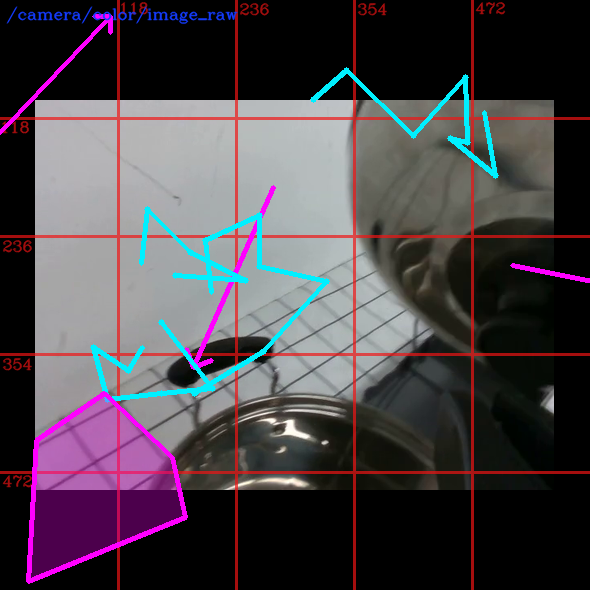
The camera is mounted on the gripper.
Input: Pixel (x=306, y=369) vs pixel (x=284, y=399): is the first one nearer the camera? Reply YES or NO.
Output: NO
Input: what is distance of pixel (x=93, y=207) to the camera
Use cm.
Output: 37.5 cm
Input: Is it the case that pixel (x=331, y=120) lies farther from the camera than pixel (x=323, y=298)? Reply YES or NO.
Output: NO
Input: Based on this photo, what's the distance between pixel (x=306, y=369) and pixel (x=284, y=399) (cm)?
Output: 24.4 cm
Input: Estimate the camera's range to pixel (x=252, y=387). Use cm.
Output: 57.6 cm
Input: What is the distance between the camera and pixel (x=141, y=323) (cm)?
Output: 50.6 cm
